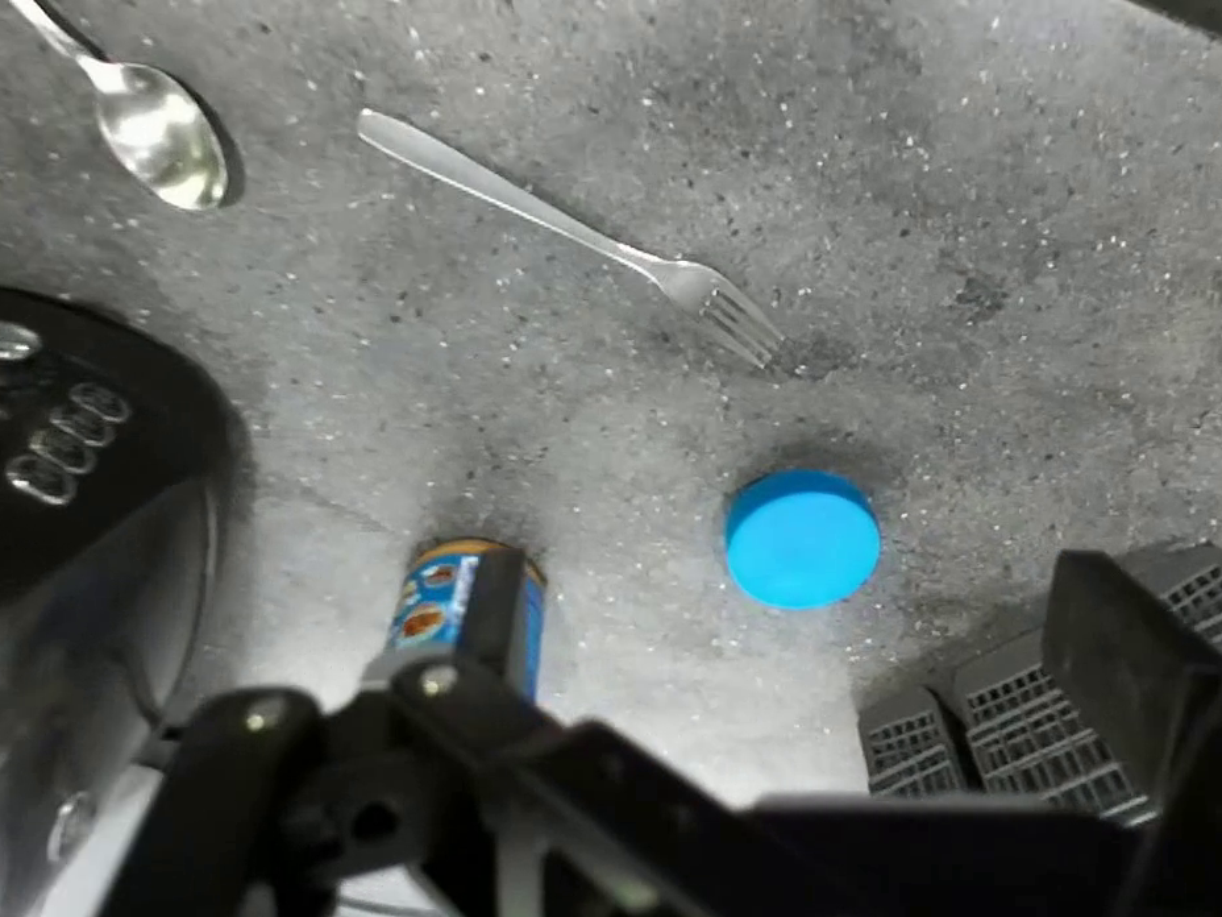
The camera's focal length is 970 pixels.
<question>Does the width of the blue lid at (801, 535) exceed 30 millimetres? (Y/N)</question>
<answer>Y</answer>
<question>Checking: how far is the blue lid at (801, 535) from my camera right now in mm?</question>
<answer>Looks like 449 millimetres.</answer>
